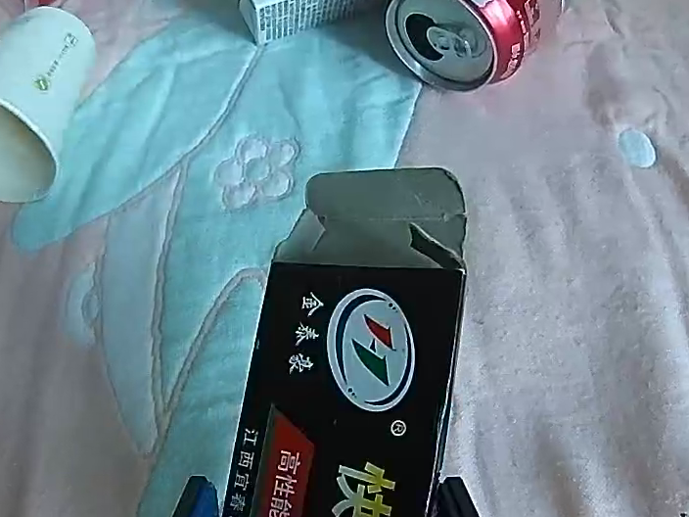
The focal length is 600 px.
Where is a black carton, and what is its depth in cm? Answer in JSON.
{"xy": [343, 459], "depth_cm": 10.9}
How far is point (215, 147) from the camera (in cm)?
25.9
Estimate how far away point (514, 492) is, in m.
0.18
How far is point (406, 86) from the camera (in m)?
0.26
